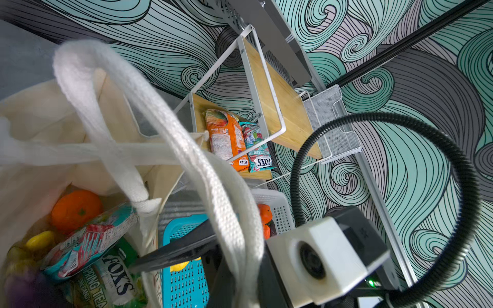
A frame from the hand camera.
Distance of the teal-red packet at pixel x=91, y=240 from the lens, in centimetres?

20.4 centimetres

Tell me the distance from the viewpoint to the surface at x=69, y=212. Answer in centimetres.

24.1 centimetres

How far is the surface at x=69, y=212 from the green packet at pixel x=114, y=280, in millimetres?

112 millimetres

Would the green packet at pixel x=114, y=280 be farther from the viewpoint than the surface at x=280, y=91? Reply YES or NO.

NO

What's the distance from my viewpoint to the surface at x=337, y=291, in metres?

0.078 metres

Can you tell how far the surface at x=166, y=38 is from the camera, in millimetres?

470 millimetres

